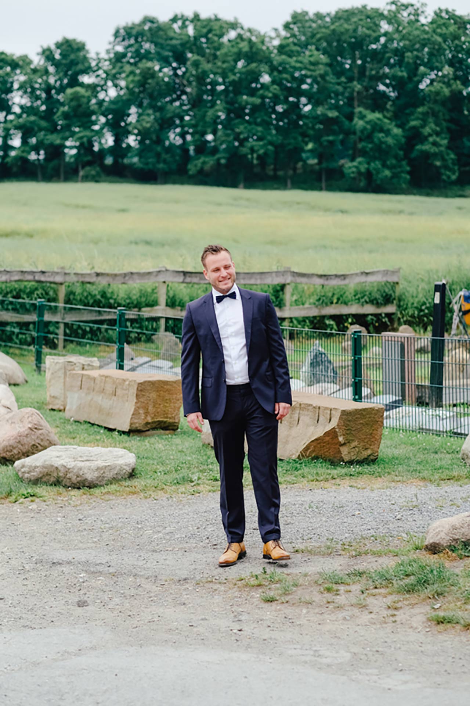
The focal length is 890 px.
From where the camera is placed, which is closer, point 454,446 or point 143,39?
point 454,446

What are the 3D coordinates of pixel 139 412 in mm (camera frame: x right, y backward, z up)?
(-1101, -10227, -692)

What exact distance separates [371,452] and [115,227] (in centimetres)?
2333

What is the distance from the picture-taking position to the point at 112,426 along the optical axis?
34.5ft

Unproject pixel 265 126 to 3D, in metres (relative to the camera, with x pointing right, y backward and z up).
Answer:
(1.87, -54.50, 13.93)

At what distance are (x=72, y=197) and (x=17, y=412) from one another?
117ft

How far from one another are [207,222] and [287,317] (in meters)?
14.3

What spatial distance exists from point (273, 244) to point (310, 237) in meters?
2.56

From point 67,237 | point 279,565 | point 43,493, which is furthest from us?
point 67,237

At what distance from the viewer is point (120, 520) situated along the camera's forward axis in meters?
6.80

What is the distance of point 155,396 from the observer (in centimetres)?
1027

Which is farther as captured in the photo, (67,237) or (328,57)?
(328,57)

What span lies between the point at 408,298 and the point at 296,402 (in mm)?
12188

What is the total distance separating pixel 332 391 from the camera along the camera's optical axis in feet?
38.9

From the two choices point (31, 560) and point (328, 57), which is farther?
point (328, 57)

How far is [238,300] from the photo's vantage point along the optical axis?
5.55m

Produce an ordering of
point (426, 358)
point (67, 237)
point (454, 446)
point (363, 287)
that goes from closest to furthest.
point (454, 446)
point (426, 358)
point (363, 287)
point (67, 237)

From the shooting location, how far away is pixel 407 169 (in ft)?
168

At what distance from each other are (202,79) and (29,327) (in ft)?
137

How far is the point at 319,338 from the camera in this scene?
16375 mm

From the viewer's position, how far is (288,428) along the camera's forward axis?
28.9ft

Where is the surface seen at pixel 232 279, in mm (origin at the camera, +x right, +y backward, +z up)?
(-17, -5512, 455)

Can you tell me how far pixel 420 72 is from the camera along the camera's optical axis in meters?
52.1
